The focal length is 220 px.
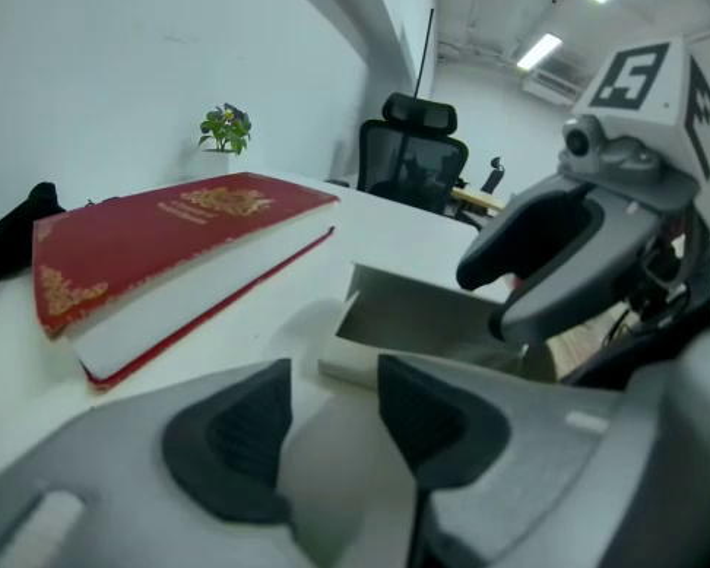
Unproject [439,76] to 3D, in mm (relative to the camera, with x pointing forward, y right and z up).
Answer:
(2795, 1624, 3530)

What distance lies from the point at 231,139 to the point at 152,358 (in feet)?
1.251

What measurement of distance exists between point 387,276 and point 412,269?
120 millimetres

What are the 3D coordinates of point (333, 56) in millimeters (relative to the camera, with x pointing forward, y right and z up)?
(568, -50, 851)

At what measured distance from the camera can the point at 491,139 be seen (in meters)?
3.042

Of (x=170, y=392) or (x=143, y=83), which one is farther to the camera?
(x=143, y=83)

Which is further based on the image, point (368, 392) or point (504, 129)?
point (504, 129)

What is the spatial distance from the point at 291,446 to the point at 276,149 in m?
0.709

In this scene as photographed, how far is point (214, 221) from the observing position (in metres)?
0.137

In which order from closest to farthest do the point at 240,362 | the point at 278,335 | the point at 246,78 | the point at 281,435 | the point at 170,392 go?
the point at 170,392
the point at 281,435
the point at 240,362
the point at 278,335
the point at 246,78

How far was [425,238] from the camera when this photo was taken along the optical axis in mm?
332

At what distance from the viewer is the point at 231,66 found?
286mm

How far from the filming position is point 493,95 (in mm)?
2675

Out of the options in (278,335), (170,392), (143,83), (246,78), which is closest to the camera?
(170,392)

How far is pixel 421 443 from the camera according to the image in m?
0.082

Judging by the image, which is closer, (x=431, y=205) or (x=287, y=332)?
(x=287, y=332)

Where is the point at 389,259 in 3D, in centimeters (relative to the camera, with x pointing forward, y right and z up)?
(25.1, 3.9, 2.8)

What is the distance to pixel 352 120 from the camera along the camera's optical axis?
961mm

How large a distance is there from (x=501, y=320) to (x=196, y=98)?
548 mm

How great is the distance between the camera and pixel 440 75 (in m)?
2.772

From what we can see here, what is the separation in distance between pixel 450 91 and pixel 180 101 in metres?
4.452

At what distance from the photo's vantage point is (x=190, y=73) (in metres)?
0.223

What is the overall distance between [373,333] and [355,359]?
0.102 ft
